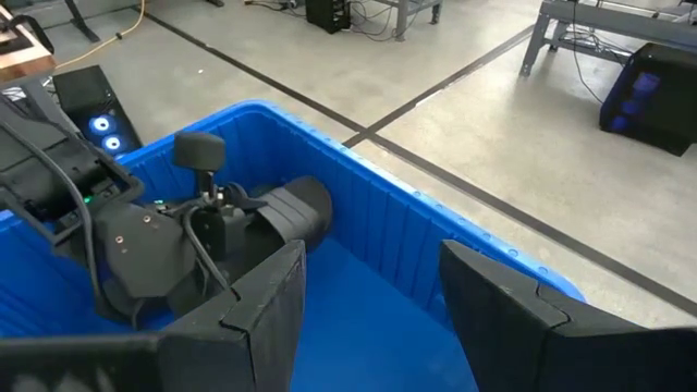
Measured sideways from the fingers, the position of the black slide at (x=296, y=212) is 79 mm left.
Measured along the approach axis, the fingertips are short of the black slide at (x=296, y=212) by 351 mm.
